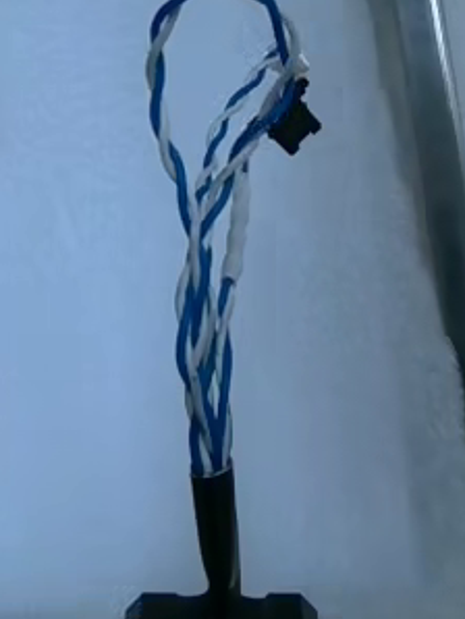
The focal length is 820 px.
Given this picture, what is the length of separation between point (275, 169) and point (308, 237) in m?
0.02

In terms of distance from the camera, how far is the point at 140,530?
9.57 inches

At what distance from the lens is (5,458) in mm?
248

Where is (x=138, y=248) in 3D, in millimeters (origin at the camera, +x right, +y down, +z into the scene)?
(-28, -18, 240)

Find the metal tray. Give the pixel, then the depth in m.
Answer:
[420, 36], 0.229 m

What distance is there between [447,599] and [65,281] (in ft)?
0.46

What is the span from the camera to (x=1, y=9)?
242 mm

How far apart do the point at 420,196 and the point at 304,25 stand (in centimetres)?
6.0

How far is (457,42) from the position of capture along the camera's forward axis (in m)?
0.23

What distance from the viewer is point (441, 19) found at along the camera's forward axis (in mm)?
229

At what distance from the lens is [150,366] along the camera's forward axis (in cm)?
24.1

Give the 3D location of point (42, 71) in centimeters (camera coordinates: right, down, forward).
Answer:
(-5.8, -7.2, 24.2)

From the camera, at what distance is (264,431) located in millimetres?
238

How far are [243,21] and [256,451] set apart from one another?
0.12m

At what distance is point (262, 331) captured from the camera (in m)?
0.24
